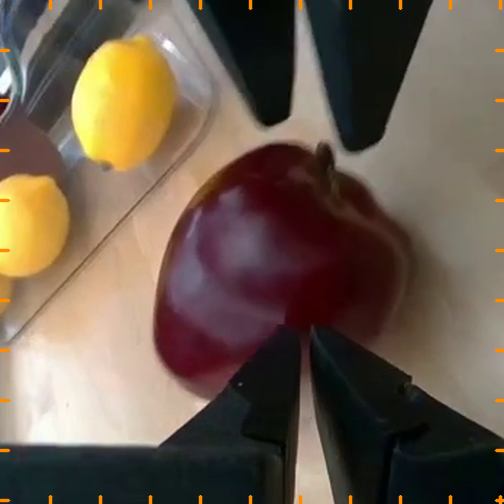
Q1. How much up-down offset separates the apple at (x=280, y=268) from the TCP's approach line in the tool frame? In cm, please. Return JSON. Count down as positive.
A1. {"down_cm": -1.5}

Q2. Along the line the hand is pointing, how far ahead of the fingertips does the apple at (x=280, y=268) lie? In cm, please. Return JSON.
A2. {"result_cm": 1.2}

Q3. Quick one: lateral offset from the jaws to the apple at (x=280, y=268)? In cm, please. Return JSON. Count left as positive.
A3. {"left_cm": 0.7}

